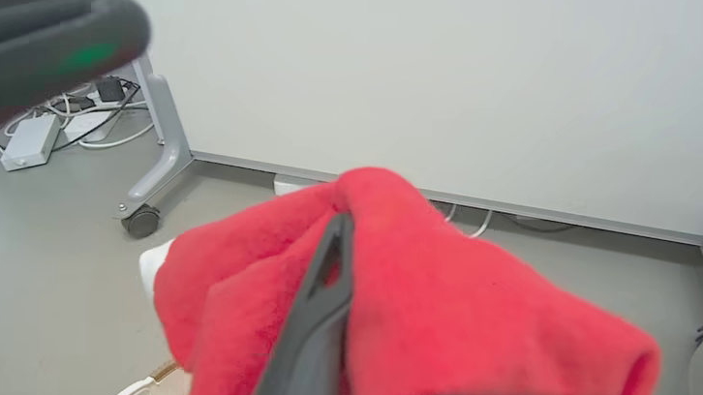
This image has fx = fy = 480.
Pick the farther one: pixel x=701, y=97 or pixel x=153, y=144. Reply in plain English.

Pixel x=153, y=144 is farther.

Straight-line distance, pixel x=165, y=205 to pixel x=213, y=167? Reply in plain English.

I'd say 5.6 inches.

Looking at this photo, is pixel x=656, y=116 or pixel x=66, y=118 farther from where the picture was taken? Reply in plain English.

That's pixel x=66, y=118.

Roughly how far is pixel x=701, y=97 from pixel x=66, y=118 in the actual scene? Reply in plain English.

They're about 53.5 inches apart.

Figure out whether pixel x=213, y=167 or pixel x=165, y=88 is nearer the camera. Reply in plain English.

That's pixel x=165, y=88.

